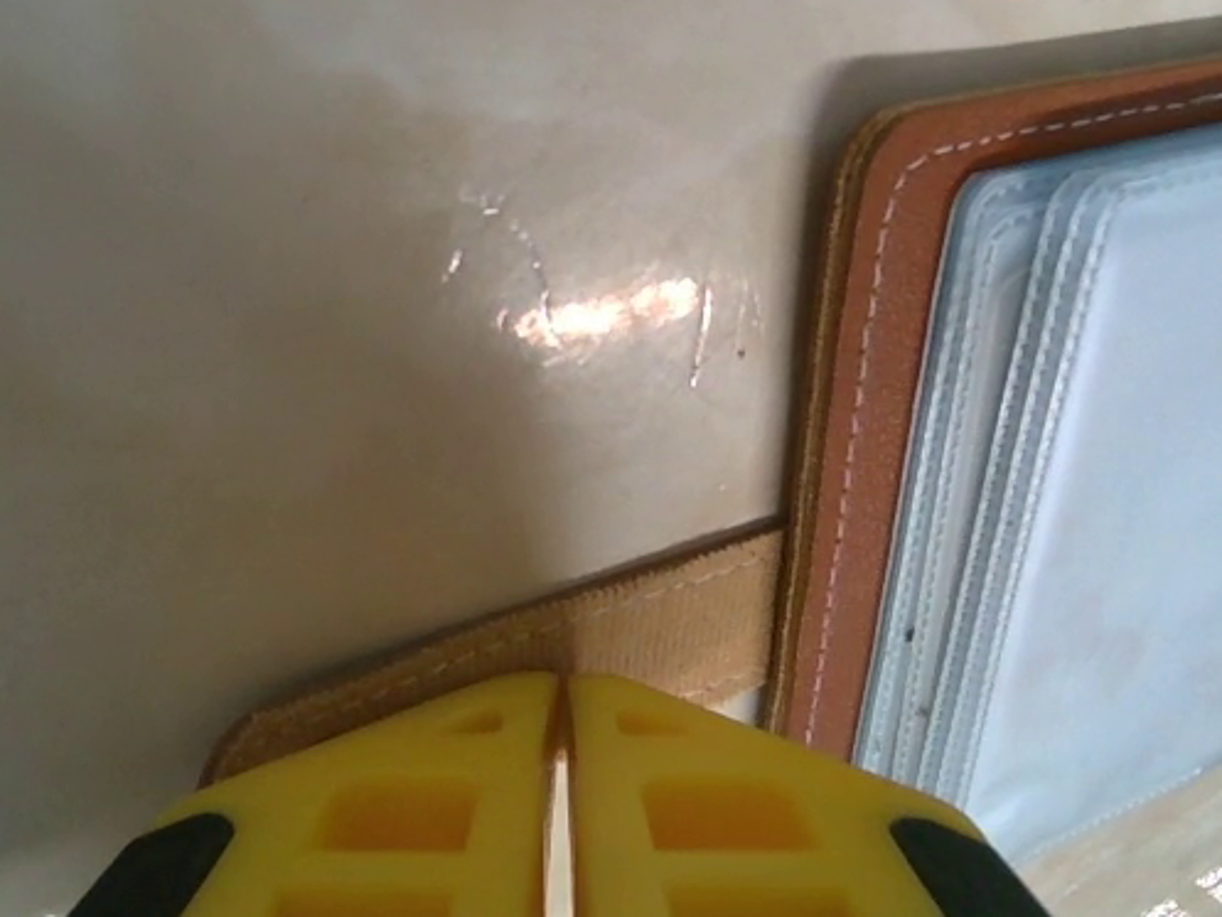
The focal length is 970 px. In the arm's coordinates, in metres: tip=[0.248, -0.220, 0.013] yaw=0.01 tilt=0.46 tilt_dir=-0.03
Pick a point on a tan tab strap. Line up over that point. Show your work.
Tan tab strap: pixel (630, 630)
Spot straight below the gripper: (552, 706)
Error right in the image ≈ 0.007 m
Error up in the image ≈ 0.009 m
Image right, in the arm's axes = (cos(yaw), sin(yaw)) = (cos(0.01), sin(0.01)) = (1.000, 0.010)
Image up, in the arm's axes = (-sin(yaw), cos(yaw)) = (-0.010, 1.000)
Move = error right × image right + error up × image up = 0.007 × (1.000, 0.010) + 0.009 × (-0.010, 1.000) = (0.007, 0.009) m
Goal = tip + move = (0.248, -0.220) + (0.007, 0.009) = (0.255, -0.211) m
Length of the move = √(0.007² + 0.009²) = 0.011 m
Lined up before the move (within 0.02 m)? 0.011 < 0.02, so yes
